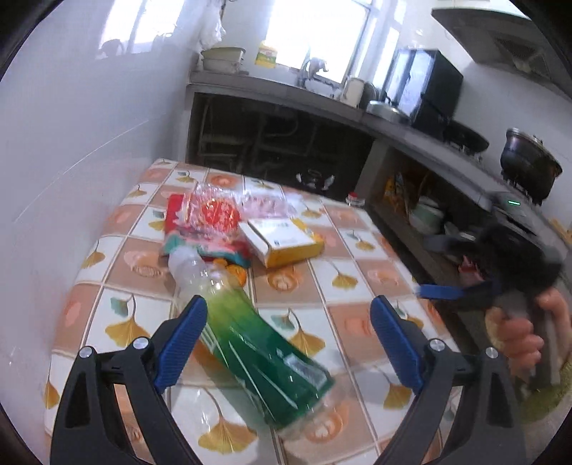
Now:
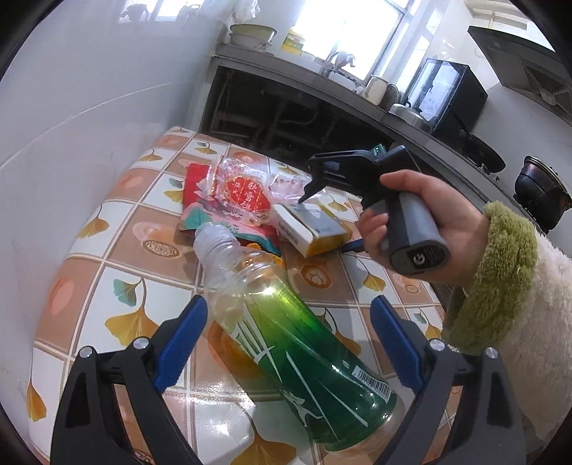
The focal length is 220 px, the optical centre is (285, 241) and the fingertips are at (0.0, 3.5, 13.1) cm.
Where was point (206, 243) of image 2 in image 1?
[176, 263]
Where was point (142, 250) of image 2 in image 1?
[132, 274]
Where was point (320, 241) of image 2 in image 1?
[280, 252]
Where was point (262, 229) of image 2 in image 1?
[232, 246]
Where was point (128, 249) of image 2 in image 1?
[120, 274]
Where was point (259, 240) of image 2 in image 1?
[227, 256]
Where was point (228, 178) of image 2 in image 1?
[202, 203]
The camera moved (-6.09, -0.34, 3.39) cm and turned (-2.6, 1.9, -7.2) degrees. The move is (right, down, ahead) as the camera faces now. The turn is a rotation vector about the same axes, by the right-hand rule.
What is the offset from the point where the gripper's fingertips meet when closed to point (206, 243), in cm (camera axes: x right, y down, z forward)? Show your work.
In image 1: (176, 263)
Lens distortion: too large to triangulate
Depth by eye ≈ 18.7 cm
Right of the camera ≈ -7.1 cm
Down from the camera ≈ 0.2 cm
From the fingertips = (right, down, depth) − fingertips = (-7.1, 0.2, 18.7) − (0.0, 3.5, 13.1) = (-7.1, -3.3, 5.6) cm
Between the fingers? no
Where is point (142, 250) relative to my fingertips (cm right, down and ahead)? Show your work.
In image 1: (132, 274)
Lens distortion: too large to triangulate
Depth by eye ≈ 19.1 cm
Right of the camera ≈ -14.6 cm
Down from the camera ≈ 1.0 cm
From the fingertips = (right, down, depth) − fingertips = (-14.6, 1.0, 19.1) − (0.0, 3.5, 13.1) = (-14.6, -2.5, 6.0) cm
Between the fingers? no
